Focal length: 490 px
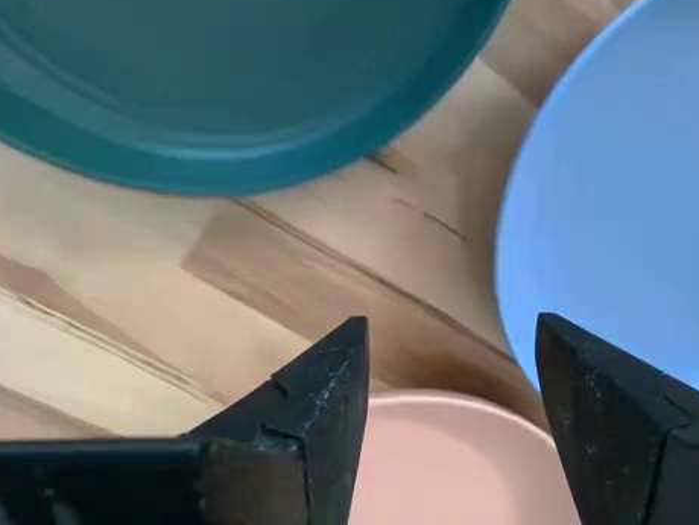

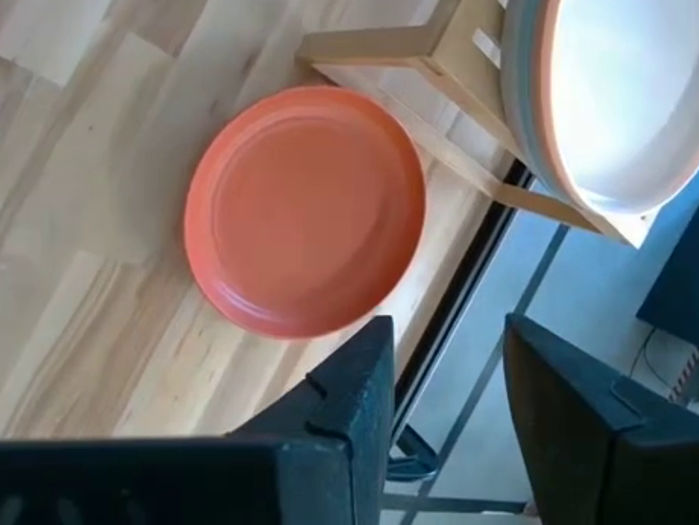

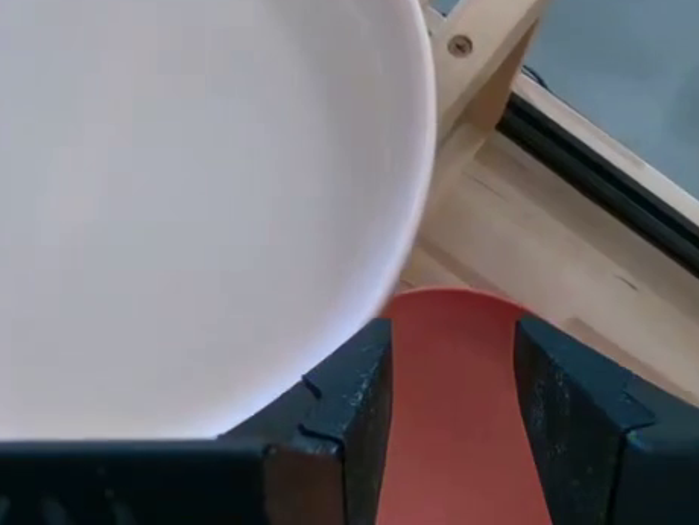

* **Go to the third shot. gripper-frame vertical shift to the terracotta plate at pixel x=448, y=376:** 0.122 m down.
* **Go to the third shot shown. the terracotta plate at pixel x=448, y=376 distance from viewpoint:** 0.302 m.
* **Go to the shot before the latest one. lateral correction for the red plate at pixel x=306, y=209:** 0.092 m left.
